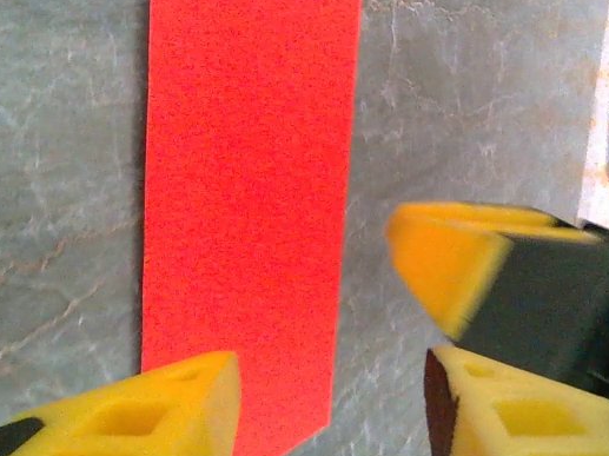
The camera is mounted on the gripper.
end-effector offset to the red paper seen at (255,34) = left: 2.6 cm, up: 5.5 cm, forward: 9.0 cm
